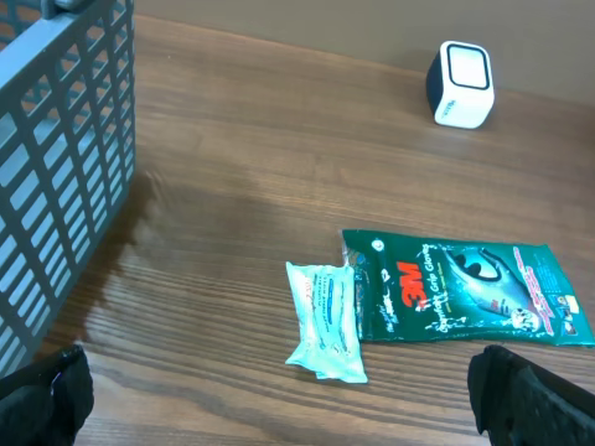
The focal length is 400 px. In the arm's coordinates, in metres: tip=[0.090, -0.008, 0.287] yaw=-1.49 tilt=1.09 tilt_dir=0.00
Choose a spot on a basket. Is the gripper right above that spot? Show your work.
Basket: pixel (10, 69)
Spot straight below the gripper: below the image
Gap right in the image ≈ -0.139 m
Gap up in the image ≈ 0.158 m
Image right, in the arm's axes = (cos(yaw), sin(yaw)) = (cos(-1.49), sin(-1.49)) = (0.081, -0.997)
Image up, in the arm's axes = (-sin(yaw), cos(yaw)) = (0.997, 0.081)
Move = gap right * image right + gap up * image up = -0.139 * (0.081, -0.997) + 0.158 * (0.997, 0.081) = (0.146, 0.151) m
New position = tip + move = (0.090, -0.008) + (0.146, 0.151) = (0.236, 0.143) m
Distance to move = sqrt(0.146^2 + 0.151^2) = 0.210 m
Lined up (within 0.02 m)? 0.210 >= 0.02, so no
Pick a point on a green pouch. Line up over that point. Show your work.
Green pouch: pixel (443, 290)
Spot straight below the gripper: below the image
Gap right in the image ≈ 0.232 m
Gap up in the image ≈ 0.182 m
Image right, in the arm's axes = (cos(yaw), sin(yaw)) = (cos(-1.49), sin(-1.49)) = (0.081, -0.997)
Image up, in the arm's axes = (-sin(yaw), cos(yaw)) = (0.997, 0.081)
Move = gap right * image right + gap up * image up = 0.232 * (0.081, -0.997) + 0.182 * (0.997, 0.081) = (0.200, -0.217) m
New position = tip + move = (0.090, -0.008) + (0.200, -0.217) = (0.290, -0.225) m
Distance to move = sqrt(0.200^2 + (-0.217)^2) = 0.295 m
Lined up before the move (within 0.02 m)? 0.295 >= 0.02, so no
